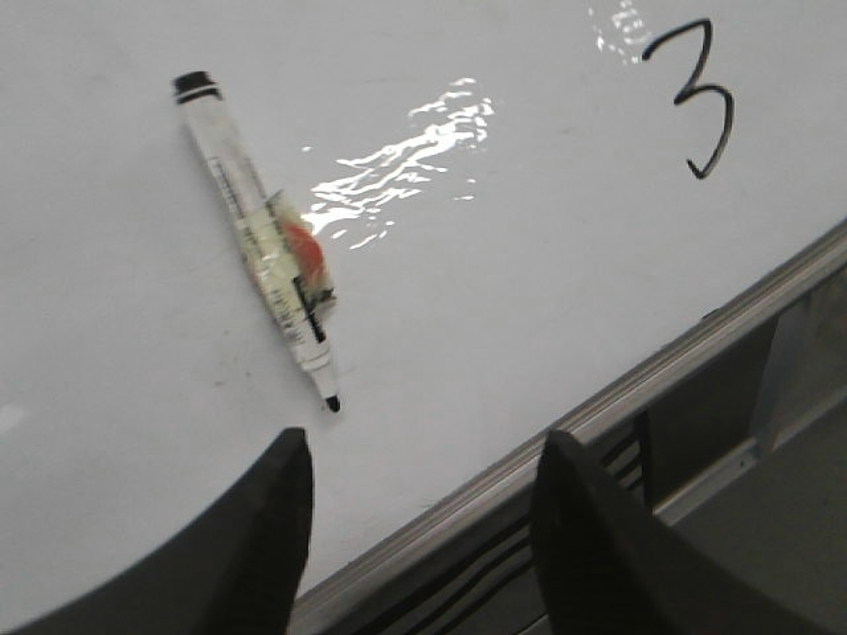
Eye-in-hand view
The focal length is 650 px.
- Operator check: the whiteboard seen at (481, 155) left or right of TCP?
- right
- How far ahead along the tool axis is the whiteboard from the TCP? No need to be exact.
- 18 cm
- If we only count the gripper's forward direction, how far is the marker from the fingertips? No need to be exact.
- 13 cm
